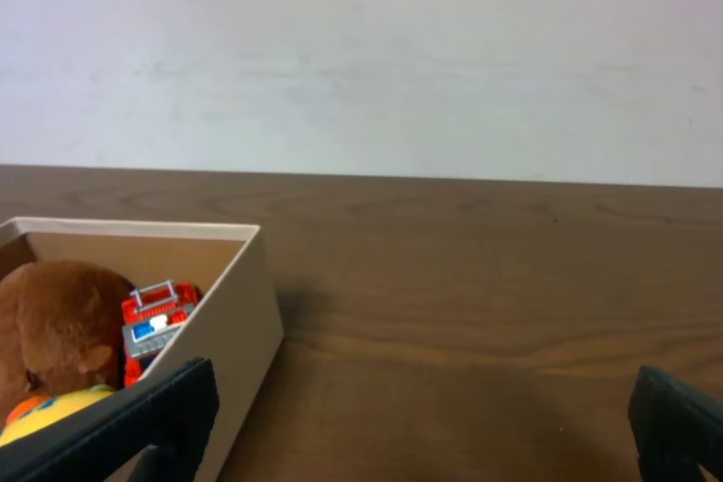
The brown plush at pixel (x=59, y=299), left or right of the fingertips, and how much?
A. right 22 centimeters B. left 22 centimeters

B.

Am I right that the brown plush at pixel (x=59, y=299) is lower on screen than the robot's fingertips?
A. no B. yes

A.

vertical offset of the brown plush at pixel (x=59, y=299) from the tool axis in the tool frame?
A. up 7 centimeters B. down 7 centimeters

B.

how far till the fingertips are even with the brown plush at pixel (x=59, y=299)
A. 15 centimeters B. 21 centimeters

A.

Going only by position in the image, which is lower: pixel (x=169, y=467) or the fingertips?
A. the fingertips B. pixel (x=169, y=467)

B.

